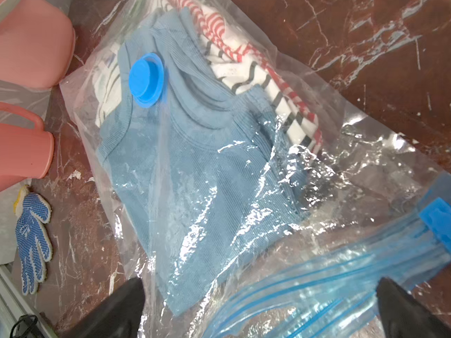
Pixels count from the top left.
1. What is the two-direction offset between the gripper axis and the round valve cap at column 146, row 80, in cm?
Move 10.7 cm to the left and 4.7 cm up.
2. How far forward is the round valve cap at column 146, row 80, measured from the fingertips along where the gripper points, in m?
The round valve cap at column 146, row 80: 0.166 m.
